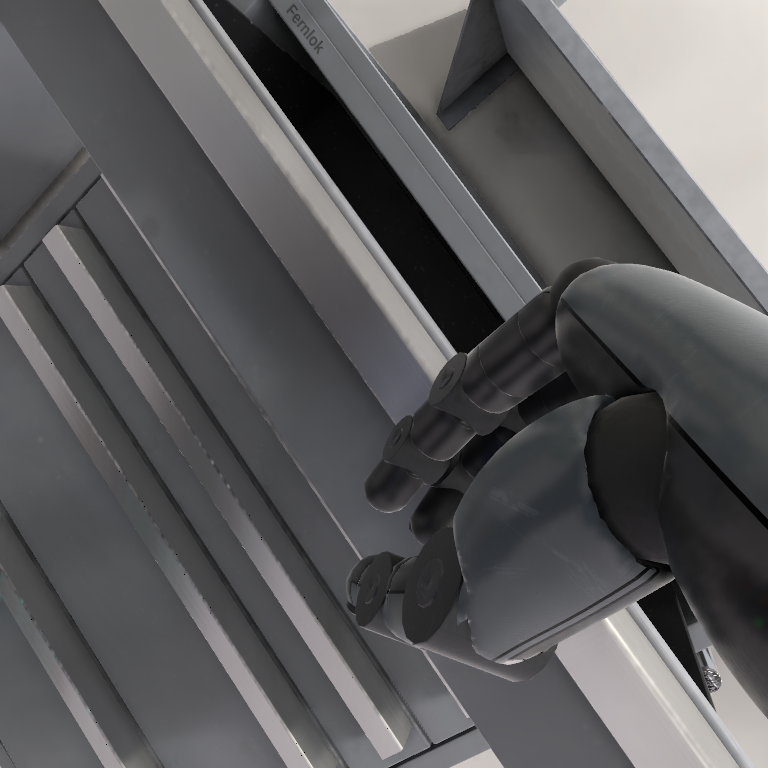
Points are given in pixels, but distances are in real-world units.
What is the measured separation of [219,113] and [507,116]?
787 millimetres

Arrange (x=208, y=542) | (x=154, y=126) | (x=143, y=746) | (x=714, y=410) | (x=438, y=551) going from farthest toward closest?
(x=143, y=746)
(x=208, y=542)
(x=154, y=126)
(x=438, y=551)
(x=714, y=410)

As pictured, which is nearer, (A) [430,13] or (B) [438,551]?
(B) [438,551]

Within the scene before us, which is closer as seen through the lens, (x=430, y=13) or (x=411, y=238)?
(x=411, y=238)

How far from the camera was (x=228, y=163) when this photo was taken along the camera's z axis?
0.784ft

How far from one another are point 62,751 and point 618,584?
84.0cm

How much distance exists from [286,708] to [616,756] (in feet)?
1.332

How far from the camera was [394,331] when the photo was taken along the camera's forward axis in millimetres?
225

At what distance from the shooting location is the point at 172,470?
0.610 m

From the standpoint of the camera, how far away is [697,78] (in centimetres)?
83.6

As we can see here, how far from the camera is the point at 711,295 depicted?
9.7cm

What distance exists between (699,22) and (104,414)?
3.016 ft

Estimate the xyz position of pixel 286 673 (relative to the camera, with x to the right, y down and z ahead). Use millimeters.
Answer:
(-97, 288, 597)

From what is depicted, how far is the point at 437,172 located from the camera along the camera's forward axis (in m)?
0.495

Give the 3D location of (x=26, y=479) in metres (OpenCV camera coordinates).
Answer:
(-0.400, 0.107, 0.673)

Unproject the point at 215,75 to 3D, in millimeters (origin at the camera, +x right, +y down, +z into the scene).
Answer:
(-67, -122, 237)

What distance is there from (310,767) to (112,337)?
0.443 meters

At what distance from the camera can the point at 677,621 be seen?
1.483 feet

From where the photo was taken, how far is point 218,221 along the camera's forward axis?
281 millimetres

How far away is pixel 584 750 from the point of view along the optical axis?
0.254 meters

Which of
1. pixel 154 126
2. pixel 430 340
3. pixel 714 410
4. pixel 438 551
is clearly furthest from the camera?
pixel 154 126

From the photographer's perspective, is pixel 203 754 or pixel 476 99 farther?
pixel 476 99

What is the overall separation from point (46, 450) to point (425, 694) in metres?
0.472
